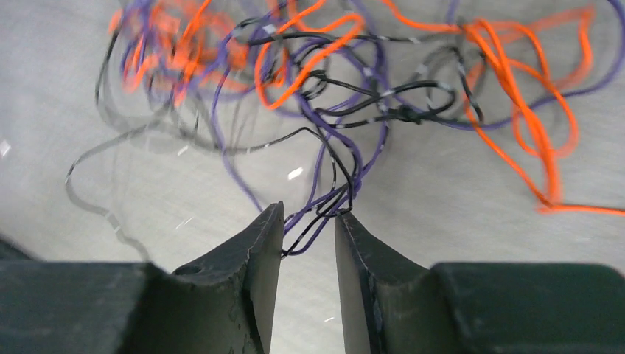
Quick one: point (x=102, y=117) or point (x=428, y=228), which is farther out from the camera?
Options: point (x=428, y=228) | point (x=102, y=117)

point (x=102, y=117)

In this picture, how far from the camera is point (x=123, y=242)?
Options: 9.9 inches | 6.0 inches | 3.7 inches

9.9 inches

What's the depth of point (x=143, y=106) in this frame?
Options: 3.9 inches | 1.8 inches | 8.2 inches | 0.9 inches

8.2 inches

3 inches — is point (x=472, y=55) closer than that to the camera?
Options: No | Yes

No

